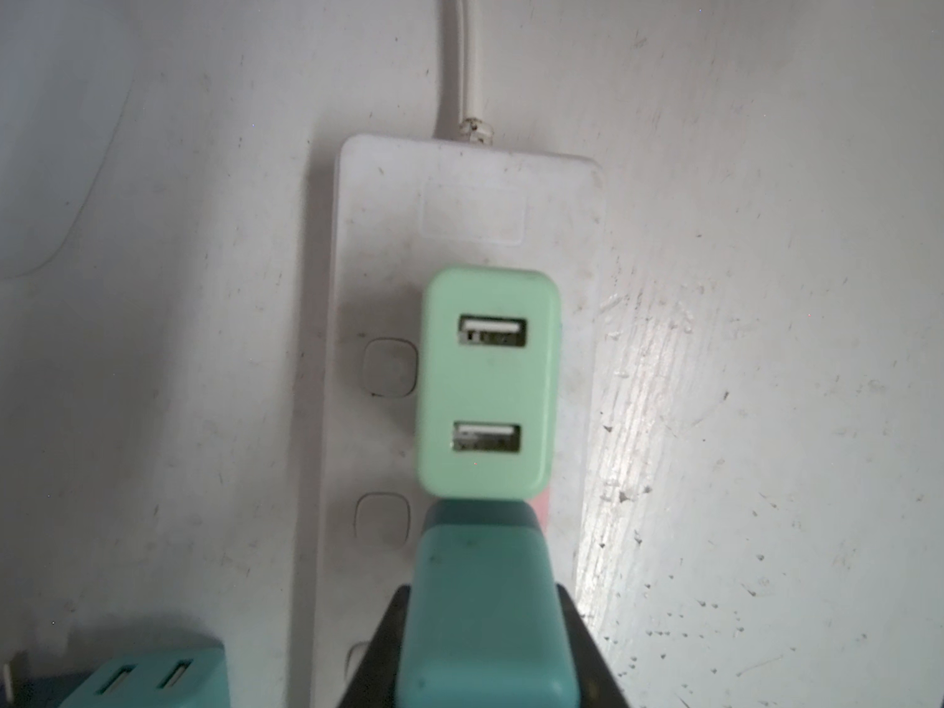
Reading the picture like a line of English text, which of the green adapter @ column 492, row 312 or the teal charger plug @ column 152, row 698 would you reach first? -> the teal charger plug
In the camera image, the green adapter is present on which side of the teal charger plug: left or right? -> right
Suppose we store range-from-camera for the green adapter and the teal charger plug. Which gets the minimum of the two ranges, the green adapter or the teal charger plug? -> the green adapter
